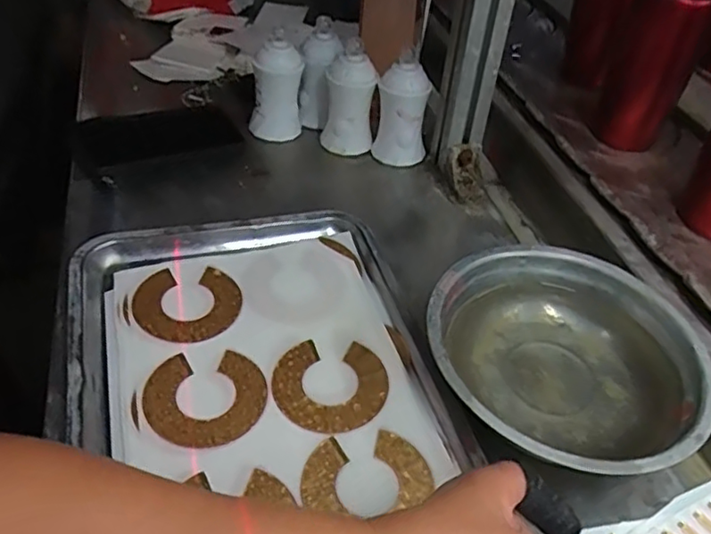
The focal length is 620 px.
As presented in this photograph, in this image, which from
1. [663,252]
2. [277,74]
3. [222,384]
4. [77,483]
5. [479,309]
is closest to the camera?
[77,483]

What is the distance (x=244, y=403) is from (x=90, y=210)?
26.5 cm

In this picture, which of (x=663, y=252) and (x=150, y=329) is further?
(x=663, y=252)

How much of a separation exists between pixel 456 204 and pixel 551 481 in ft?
1.037

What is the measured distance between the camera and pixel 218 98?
74.1 centimetres

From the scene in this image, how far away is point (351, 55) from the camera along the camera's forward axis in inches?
25.73

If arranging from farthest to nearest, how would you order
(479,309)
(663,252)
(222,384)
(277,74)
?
(277,74), (663,252), (479,309), (222,384)

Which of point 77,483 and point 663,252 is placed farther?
point 663,252

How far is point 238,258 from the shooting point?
0.548 meters

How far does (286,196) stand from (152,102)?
233 mm

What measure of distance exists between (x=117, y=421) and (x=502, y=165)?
0.532m

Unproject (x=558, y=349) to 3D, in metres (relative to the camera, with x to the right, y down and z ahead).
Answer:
(0.164, 0.067, 0.503)

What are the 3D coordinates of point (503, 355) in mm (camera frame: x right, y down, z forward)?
(118, 71, 493)

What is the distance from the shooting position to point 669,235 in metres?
0.595

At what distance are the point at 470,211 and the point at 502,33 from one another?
175 mm

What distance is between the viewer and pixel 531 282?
0.523m

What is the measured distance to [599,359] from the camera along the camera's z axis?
49.8 cm

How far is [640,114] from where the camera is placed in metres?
0.690

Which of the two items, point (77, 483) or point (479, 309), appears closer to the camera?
point (77, 483)

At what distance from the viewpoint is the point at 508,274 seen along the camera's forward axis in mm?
521

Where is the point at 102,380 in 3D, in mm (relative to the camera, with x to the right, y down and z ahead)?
(-175, 79, 430)

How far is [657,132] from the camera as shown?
0.735 m

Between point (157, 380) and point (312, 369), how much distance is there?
0.112 m
